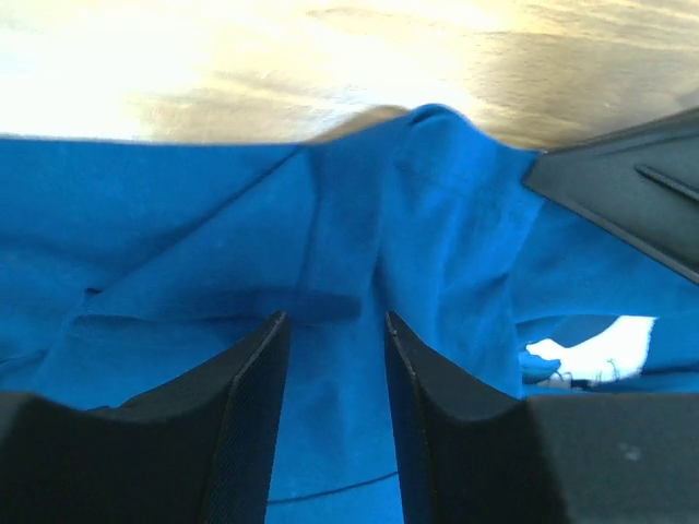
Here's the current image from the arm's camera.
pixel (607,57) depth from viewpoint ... 191 millimetres
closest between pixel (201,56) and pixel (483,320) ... Pixel (201,56)
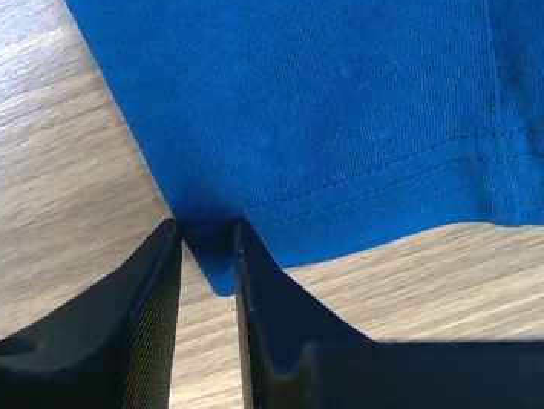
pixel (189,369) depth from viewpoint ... 186 millimetres
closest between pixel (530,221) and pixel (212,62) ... Pixel (212,62)
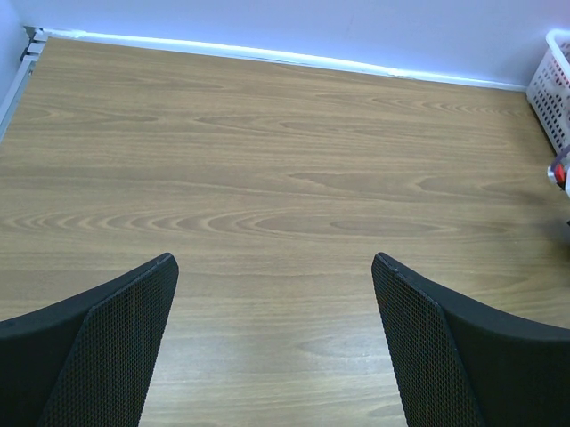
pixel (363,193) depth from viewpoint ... 480 millimetres
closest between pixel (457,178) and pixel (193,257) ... Pixel (193,257)
